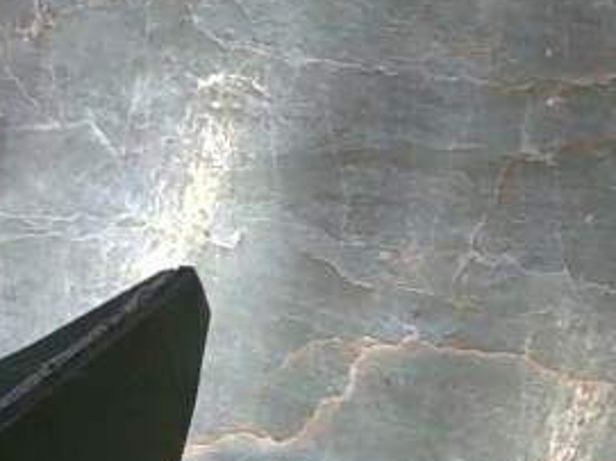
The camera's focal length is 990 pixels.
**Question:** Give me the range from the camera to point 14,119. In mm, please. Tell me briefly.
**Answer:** That's 292 millimeters.

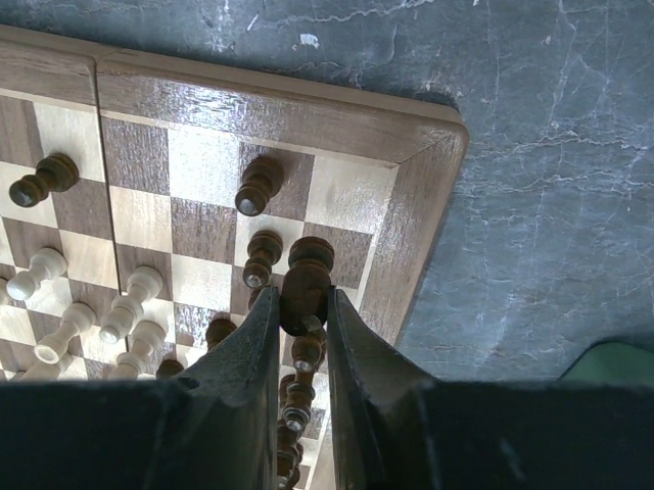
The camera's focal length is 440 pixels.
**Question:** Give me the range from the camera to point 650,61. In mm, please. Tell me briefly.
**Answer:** That's 166 millimeters.

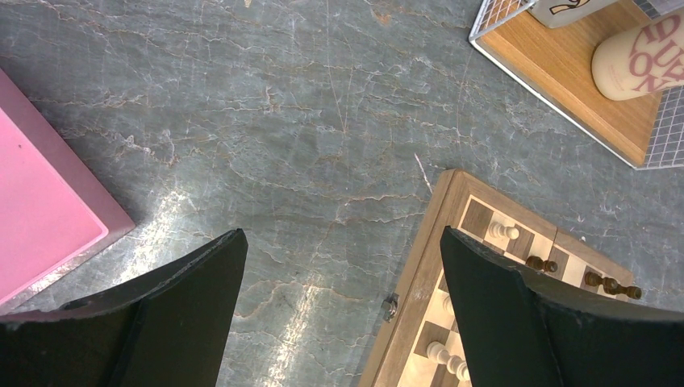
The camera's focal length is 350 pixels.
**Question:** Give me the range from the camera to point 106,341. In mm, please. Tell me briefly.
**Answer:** That's 61 millimeters.

